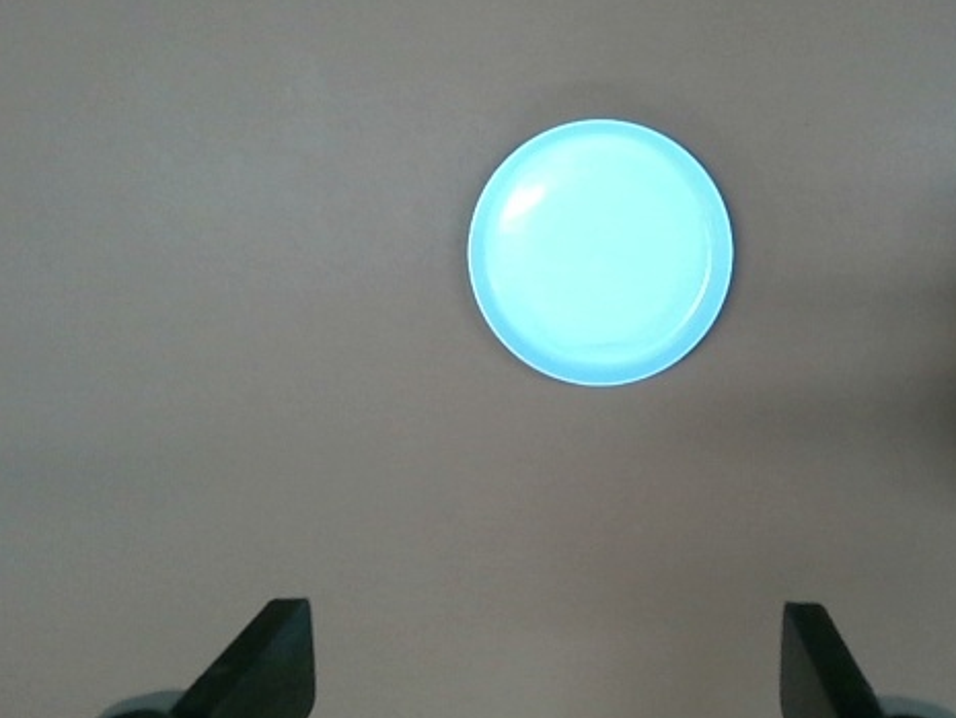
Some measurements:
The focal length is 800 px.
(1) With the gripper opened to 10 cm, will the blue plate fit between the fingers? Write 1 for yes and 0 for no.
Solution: 0
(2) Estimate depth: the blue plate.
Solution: 57 cm
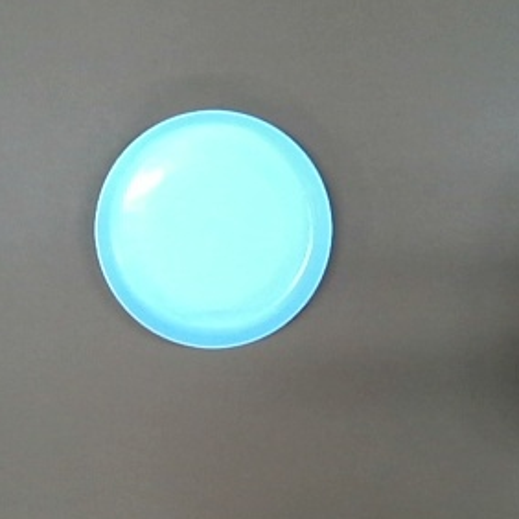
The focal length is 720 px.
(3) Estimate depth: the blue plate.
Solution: 57 cm
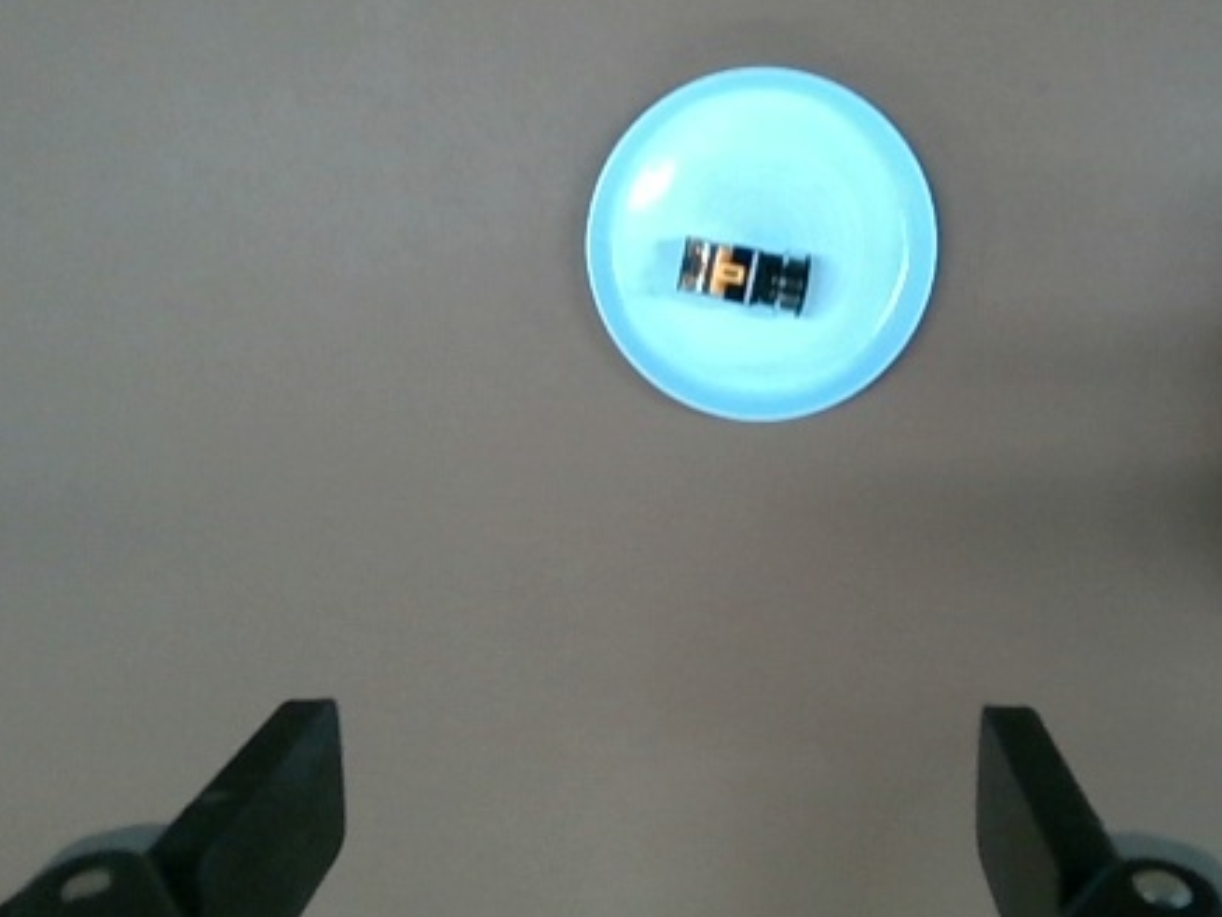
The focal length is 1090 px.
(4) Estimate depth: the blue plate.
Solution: 58 cm
